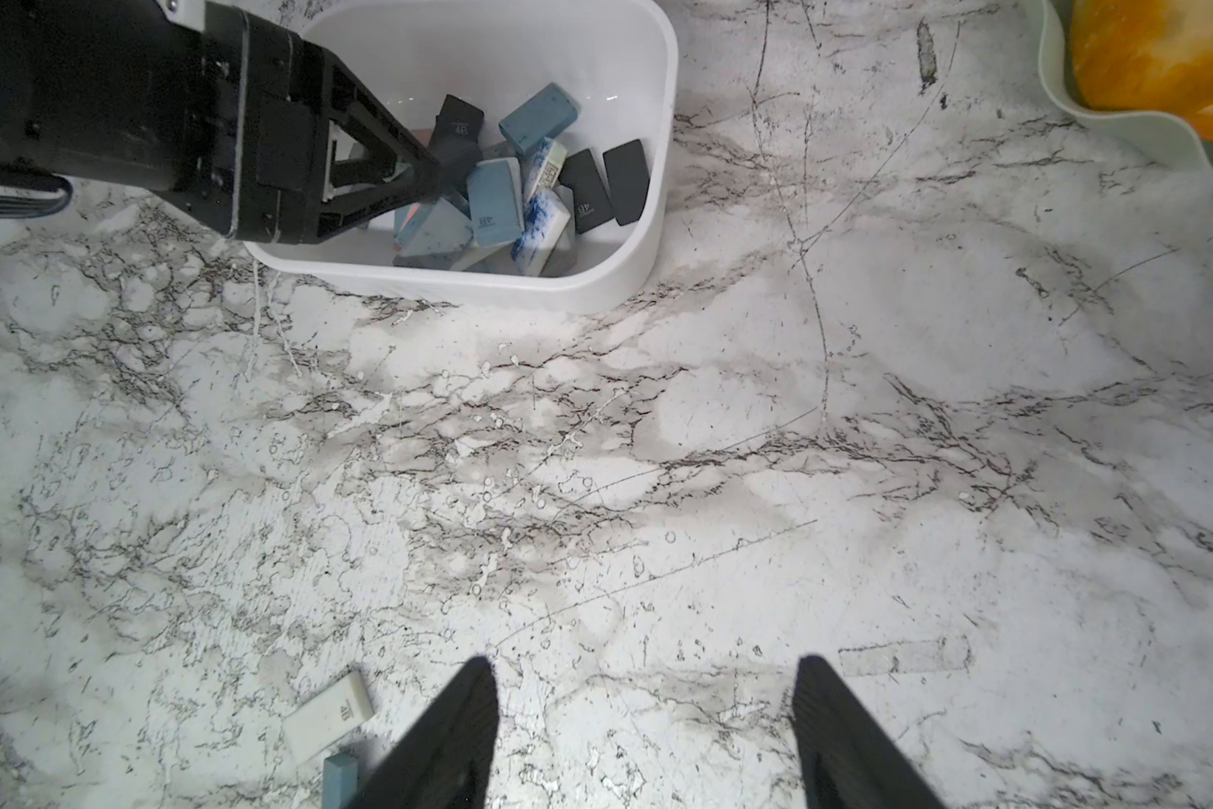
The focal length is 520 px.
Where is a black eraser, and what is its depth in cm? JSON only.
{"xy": [577, 175], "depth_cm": 32.4}
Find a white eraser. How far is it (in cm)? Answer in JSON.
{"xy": [338, 710], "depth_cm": 28.3}
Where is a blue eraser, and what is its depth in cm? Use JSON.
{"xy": [551, 111], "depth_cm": 33.3}
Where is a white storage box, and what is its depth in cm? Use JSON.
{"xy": [483, 46], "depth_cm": 32.4}
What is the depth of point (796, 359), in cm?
28.8
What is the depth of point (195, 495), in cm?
33.9
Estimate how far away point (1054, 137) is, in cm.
28.9
